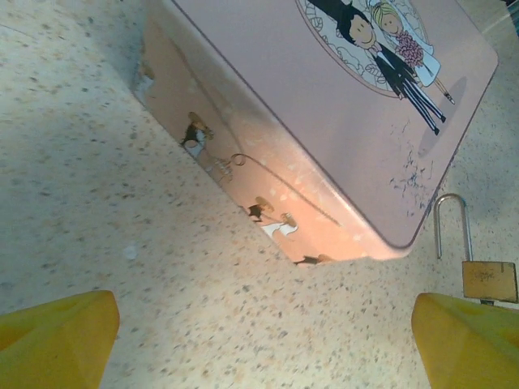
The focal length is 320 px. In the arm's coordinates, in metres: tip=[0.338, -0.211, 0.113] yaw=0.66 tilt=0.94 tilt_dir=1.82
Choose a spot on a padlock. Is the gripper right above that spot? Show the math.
Padlock: at (489, 281)
Going straight down, the gripper lands at: (178, 309)
Offset right in the picture ≈ 0.189 m
Offset up in the picture ≈ 0.019 m
Picture right, in the arm's axes = (cos(yaw), sin(yaw)) = (cos(0.66), sin(0.66)) = (0.790, 0.613)
Picture up, in the arm's axes = (-sin(yaw), cos(yaw)) = (-0.613, 0.790)
Move = offset right × picture right + offset up × picture up = 0.189 × (0.790, 0.613) + 0.019 × (-0.613, 0.790) = (0.138, 0.131) m
Target = tip + move = (0.338, -0.211) + (0.138, 0.131) = (0.476, -0.080) m
Distance to move = √(0.138² + 0.131²) = 0.190 m
Lined up (within 0.02 m)? 0.190 ≥ 0.02, so no
